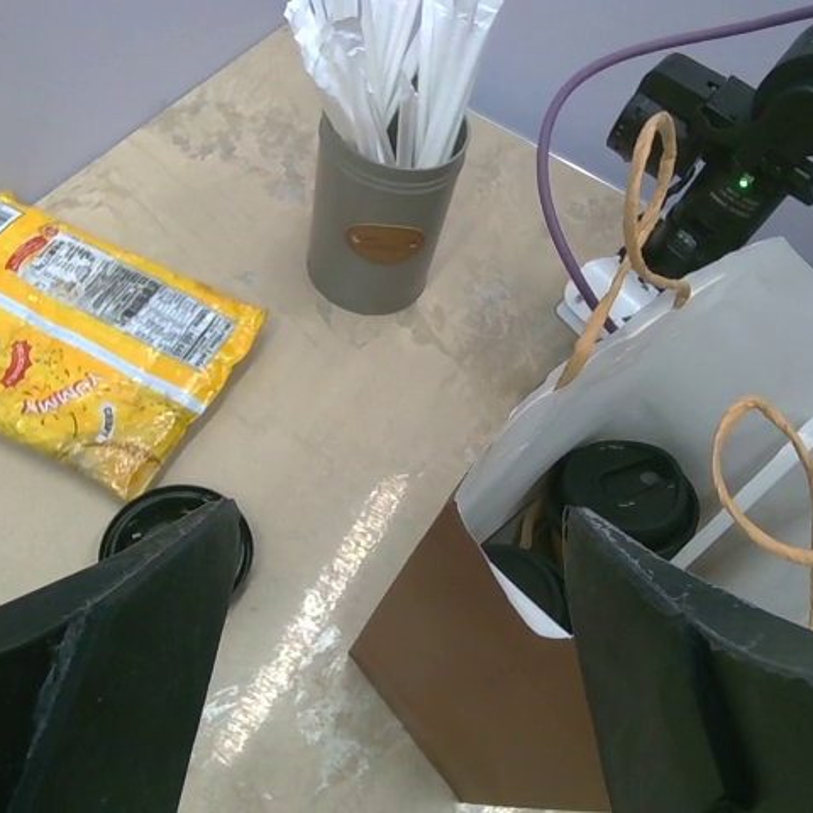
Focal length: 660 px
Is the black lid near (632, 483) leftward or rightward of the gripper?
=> I'd say right.
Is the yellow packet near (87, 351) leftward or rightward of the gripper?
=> I'd say left.
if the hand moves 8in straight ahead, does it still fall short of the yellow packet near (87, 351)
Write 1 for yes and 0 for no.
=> 1
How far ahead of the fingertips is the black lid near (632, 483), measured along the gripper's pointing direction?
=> Roughly 14.7cm ahead of the tips.
